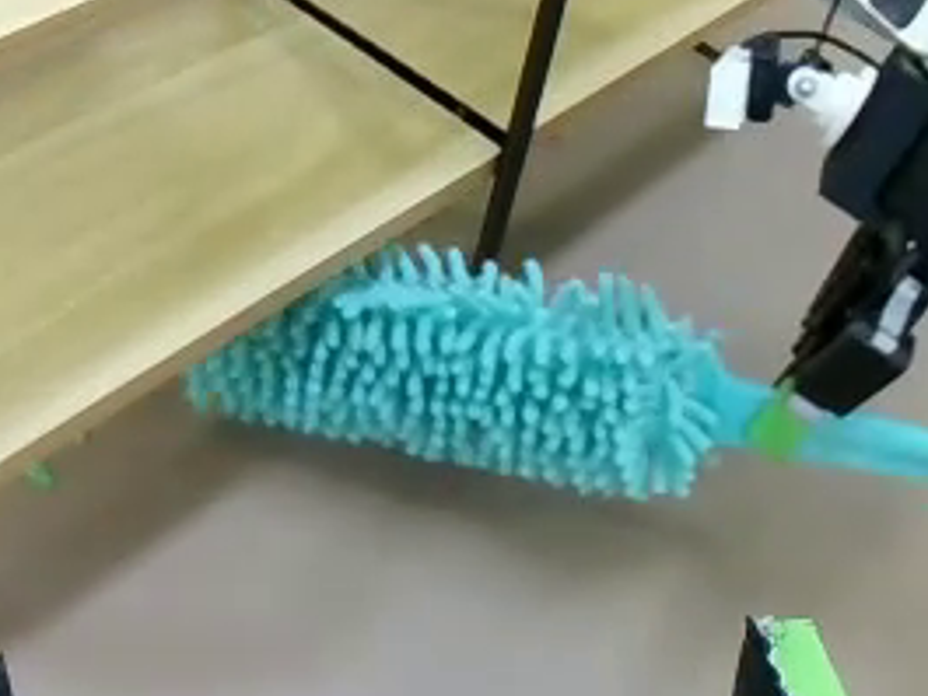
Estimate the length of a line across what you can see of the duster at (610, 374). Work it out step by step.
True size ≈ 10.1 cm
Opposite edges: (586, 495), (629, 286)
Size in the image = √((629 − 586)² + (495 − 286)²) = 213 px
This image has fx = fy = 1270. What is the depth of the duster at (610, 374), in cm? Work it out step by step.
Depth = focal length × true size / size in the image = 1270 × 10.1 / 213 = 60.2 cm
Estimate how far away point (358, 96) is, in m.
0.624
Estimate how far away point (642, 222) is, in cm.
83.2
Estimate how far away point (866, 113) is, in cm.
47.4
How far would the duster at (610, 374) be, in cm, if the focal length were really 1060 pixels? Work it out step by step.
Depth = focal length × true size / size in the image = 1060 × 10.1 / 213 = 50.3 cm
